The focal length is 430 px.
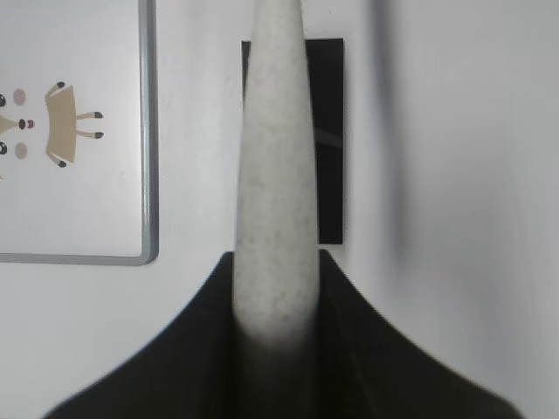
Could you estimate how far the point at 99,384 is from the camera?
0.208 ft

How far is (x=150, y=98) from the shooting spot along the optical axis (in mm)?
354

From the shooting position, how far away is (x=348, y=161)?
1.140 ft

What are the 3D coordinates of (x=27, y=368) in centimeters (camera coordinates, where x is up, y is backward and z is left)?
(-15.3, -37.7, 22.2)

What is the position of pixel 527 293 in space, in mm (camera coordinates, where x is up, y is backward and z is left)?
(-80, -346, -198)

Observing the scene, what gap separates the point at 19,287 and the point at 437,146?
0.369m

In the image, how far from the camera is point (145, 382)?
0.063 m

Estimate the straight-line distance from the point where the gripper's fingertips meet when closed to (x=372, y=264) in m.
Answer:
0.246

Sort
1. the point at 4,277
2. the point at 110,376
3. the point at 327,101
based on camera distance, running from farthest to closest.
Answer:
the point at 4,277 → the point at 327,101 → the point at 110,376

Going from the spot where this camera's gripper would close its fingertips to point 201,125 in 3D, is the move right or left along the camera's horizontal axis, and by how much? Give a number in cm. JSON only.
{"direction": "left", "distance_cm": 6.5}

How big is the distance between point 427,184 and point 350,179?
0.200 ft

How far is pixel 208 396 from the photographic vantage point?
0.203 feet

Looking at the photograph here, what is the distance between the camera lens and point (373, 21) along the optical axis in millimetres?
338

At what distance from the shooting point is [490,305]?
0.349 meters

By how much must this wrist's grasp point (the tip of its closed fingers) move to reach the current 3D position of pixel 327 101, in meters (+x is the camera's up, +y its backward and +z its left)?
(0.099, -0.220, -0.038)

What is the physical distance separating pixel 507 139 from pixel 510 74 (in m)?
0.050

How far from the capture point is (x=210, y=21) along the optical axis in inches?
13.61

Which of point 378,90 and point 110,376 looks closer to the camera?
point 110,376

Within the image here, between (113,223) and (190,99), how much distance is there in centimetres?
12.1

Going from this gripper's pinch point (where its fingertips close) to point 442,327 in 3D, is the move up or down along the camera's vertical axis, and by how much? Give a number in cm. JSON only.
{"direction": "down", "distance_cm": 8.4}

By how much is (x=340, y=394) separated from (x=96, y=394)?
0.123 feet

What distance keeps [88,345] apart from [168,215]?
133 millimetres

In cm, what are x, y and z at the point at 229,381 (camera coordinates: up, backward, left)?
(-3.8, -8.6, 1.0)

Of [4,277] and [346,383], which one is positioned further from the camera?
[4,277]

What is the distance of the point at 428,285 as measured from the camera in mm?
351

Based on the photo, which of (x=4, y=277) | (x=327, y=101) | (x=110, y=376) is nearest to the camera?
(x=110, y=376)
